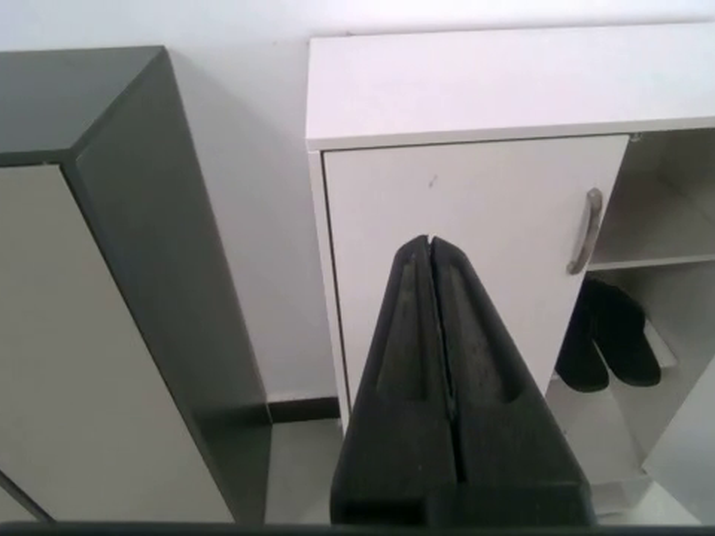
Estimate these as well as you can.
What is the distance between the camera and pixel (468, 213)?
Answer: around 44.0 cm
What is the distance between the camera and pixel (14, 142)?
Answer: around 37.5 cm
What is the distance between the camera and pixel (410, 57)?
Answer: around 47.2 cm
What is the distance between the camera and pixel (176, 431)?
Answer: around 54.1 cm
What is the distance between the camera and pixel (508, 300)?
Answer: around 49.6 cm
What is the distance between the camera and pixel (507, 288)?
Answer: around 48.8 cm
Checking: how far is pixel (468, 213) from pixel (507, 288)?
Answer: around 9.9 cm
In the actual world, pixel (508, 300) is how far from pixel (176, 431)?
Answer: around 38.3 cm
